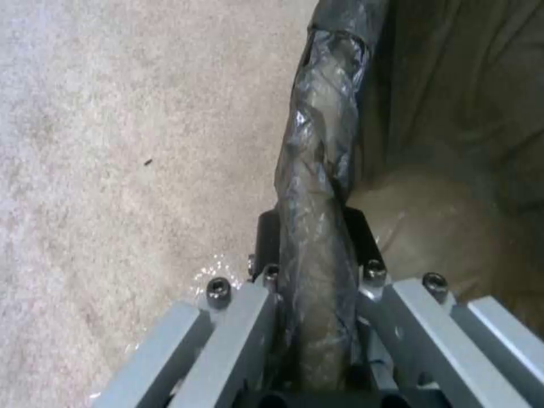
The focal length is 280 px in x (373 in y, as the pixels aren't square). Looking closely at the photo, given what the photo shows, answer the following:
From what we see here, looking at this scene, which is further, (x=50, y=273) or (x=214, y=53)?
(x=214, y=53)

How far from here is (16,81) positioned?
0.356 meters

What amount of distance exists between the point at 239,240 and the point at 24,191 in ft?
0.826

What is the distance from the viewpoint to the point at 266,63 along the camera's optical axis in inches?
15.33

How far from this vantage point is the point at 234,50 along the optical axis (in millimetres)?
392

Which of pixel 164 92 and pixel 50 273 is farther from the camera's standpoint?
pixel 164 92

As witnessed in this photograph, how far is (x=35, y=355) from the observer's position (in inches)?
10.65

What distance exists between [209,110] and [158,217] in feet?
0.403

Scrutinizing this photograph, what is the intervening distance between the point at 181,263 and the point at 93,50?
265 mm

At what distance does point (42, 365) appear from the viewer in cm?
26.8

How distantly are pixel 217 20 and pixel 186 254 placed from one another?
26.3 cm

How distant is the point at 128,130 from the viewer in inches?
13.59

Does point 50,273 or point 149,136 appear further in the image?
point 149,136

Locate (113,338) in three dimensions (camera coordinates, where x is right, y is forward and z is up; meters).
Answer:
(-0.161, 0.278, -0.097)

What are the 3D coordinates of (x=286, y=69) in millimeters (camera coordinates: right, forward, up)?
(19, 387, 147)

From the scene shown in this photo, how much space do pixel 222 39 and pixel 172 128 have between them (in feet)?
0.420

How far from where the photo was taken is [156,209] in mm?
319

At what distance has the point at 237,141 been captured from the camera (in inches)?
13.84

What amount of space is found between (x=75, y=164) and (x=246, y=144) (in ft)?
0.673

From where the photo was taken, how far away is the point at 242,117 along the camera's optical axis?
36.2 cm

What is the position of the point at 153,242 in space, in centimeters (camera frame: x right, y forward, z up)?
(-13.2, 30.8, -2.7)
